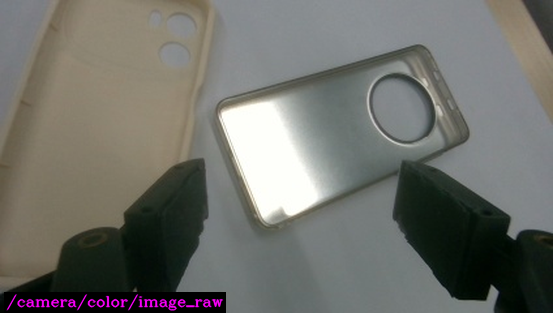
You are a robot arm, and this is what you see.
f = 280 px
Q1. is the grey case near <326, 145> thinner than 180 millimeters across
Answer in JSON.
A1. {"estimate": true}

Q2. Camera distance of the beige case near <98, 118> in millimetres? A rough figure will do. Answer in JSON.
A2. {"estimate_mm": 149}

